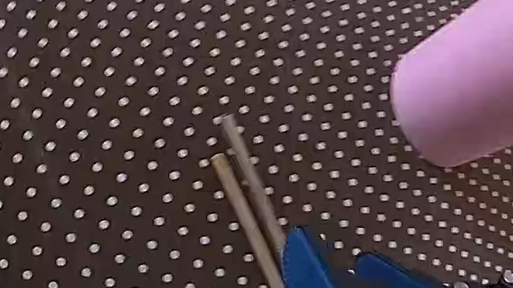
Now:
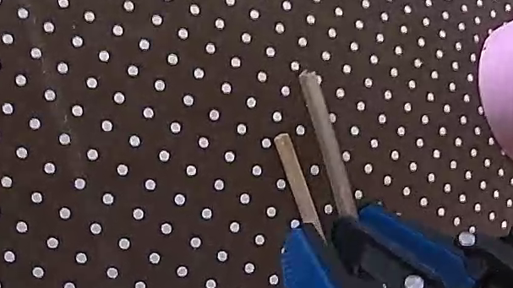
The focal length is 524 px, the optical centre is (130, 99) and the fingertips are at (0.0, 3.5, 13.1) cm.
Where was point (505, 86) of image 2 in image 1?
[412, 99]
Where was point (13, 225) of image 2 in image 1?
[4, 238]
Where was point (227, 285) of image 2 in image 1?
[181, 279]
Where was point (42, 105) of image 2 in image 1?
[23, 142]
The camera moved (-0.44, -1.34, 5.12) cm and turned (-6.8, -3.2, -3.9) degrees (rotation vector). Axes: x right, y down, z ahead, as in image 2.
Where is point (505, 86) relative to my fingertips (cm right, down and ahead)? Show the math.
Match in image 1: (412, 99)
Lens distortion: too large to triangulate
Depth ≈ 20.6 cm
Right of the camera ≈ 18.2 cm
Down from the camera ≈ -0.6 cm
Offset = (right, down, depth) - fingertips = (18.2, -0.6, 20.6) - (0.0, 3.5, 13.1) = (18.2, -4.1, 7.5) cm
Between the fingers? no
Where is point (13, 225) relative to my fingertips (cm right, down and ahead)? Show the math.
Match in image 1: (4, 238)
Lens distortion: small
With the camera's turn undone = (4, 238) rotated by (6.8, 3.2, 3.9) degrees = (30, 164)
Parallax in y = 164 - 225 = -61 px
Pixels from centre = 164 - 99 = 65 px
Depth = (focal length * move down - pixels from centre * move ahead) / parallax = (524 * (-1.34) - 65 * 5.12) / (-61) = (-702.16 - 332.8) / (-61) = -1034.96 / (-61) = 17.0 cm
Right of the camera ≈ -4.0 cm
Down from the camera ≈ 4.2 cm
Offset = (right, down, depth) - fingertips = (-4.0, 4.2, 17.0) - (0.0, 3.5, 13.1) = (-4.0, 0.7, 3.9) cm
Between the fingers? no
